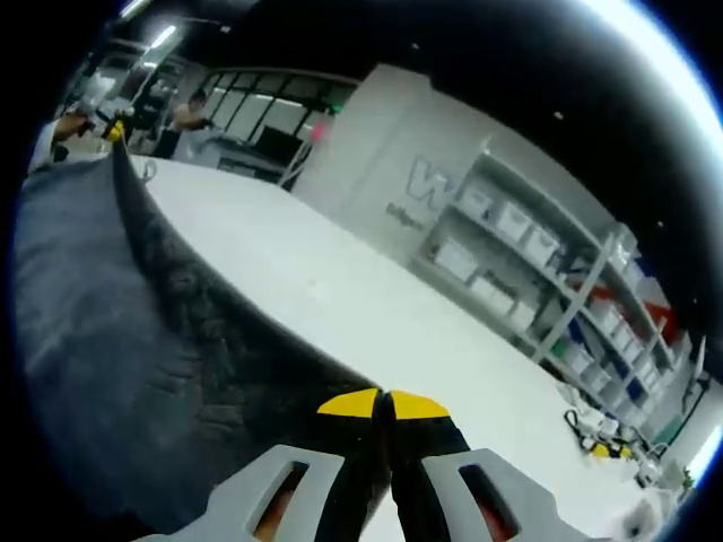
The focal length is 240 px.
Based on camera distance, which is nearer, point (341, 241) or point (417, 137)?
point (341, 241)

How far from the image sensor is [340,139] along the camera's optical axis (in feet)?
7.798

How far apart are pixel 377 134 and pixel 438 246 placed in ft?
4.641

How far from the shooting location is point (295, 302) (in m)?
0.300

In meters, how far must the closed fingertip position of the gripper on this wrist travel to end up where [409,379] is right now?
0.177

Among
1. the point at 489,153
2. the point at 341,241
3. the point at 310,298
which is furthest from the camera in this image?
the point at 489,153

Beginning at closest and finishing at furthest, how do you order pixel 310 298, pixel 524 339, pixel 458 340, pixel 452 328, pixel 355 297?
pixel 310 298 → pixel 355 297 → pixel 458 340 → pixel 452 328 → pixel 524 339

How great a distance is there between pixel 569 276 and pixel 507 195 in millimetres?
1172

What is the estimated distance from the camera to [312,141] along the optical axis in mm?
2335

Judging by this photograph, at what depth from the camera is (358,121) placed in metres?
2.293

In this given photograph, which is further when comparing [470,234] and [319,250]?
[470,234]

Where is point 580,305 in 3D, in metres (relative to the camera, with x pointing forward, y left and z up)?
(1.556, -1.791, -0.214)

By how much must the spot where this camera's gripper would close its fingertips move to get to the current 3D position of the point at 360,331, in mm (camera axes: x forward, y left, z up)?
(204, 35, -15)

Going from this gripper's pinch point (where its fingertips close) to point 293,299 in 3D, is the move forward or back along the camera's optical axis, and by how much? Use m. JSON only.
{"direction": "forward", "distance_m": 0.175}

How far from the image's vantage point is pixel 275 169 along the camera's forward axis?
2357 mm

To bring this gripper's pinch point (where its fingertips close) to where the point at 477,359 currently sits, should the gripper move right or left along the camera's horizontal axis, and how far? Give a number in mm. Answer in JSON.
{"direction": "right", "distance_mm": 209}

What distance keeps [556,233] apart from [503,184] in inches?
32.60

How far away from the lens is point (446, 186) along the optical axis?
7.764ft

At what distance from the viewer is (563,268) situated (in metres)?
2.104

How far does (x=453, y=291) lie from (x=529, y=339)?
95.0 centimetres

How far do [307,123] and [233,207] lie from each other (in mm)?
3711

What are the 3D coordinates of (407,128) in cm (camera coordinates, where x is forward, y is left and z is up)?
(234.1, -33.6, 176.9)

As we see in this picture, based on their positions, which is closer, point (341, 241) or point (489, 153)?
point (341, 241)

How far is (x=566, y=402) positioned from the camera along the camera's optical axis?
564 mm

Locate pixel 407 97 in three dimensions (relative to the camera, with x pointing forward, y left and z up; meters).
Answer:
(2.117, -0.331, 2.091)

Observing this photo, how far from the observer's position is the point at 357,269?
1.870 feet

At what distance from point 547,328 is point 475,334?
2342 millimetres
